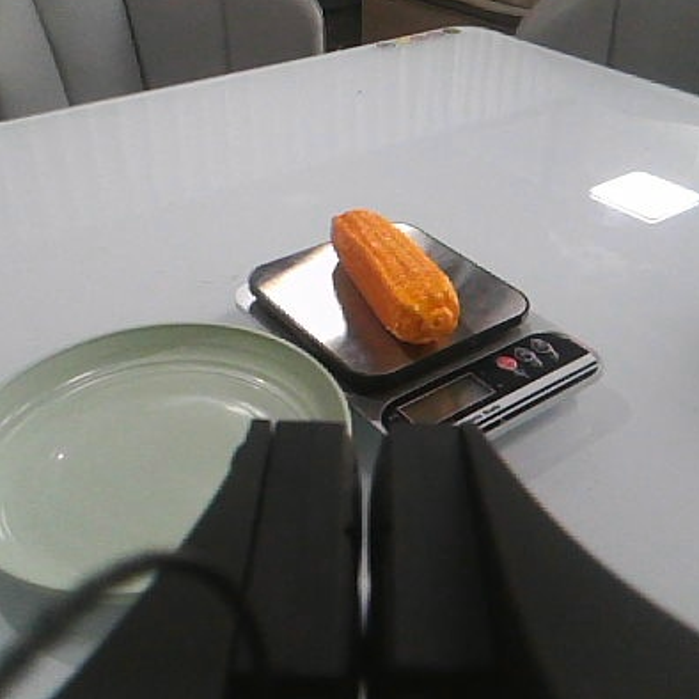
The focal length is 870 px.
Input: If the plate @ (89, 463) were pushed to the right in the image, would it end up nearer the photo's centre?
(a) no (b) yes
Output: (b) yes
Input: Mirror this picture across its horizontal midline: is the plate @ (89, 463) now right or left of centre?
(a) right (b) left
Output: (b) left
